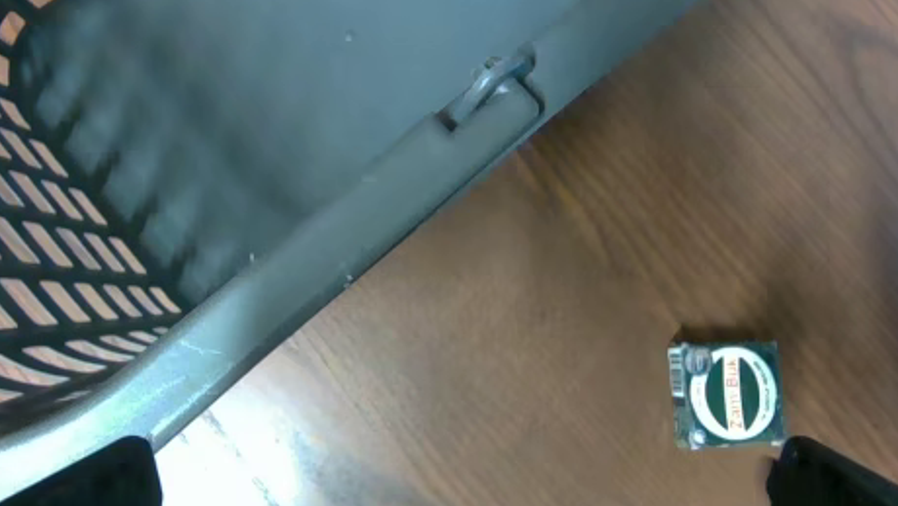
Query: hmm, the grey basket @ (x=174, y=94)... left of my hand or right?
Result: left
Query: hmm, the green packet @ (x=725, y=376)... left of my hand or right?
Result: right
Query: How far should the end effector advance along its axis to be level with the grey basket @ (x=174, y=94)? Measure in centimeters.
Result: 32.7
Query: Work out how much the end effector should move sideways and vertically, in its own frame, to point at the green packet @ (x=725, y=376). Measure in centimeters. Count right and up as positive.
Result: 16.2, -16.5
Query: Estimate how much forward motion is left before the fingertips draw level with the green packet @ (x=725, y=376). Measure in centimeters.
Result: 24.3
